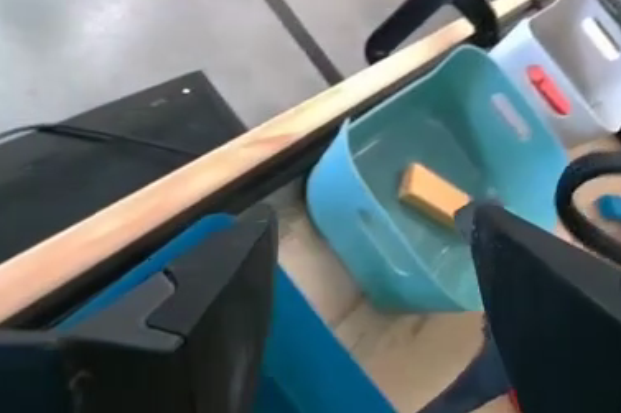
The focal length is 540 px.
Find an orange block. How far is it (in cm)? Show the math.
Location: (432, 193)
Endpoints: (402, 177), (457, 211)
Size in pixels = sqrt((457 - 402)^2 + (211 - 177)^2) = 65 px
Real size ≈ 5.2 cm
Depth = focal length * real size / size in pixels = 540 * 5.2 / 65 = 43.2 cm
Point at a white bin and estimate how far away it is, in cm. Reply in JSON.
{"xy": [593, 60], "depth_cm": 64.3}
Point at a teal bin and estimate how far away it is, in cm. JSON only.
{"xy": [401, 167], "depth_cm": 43.4}
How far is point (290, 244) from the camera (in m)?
0.353
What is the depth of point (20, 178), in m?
0.608
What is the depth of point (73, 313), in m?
0.257
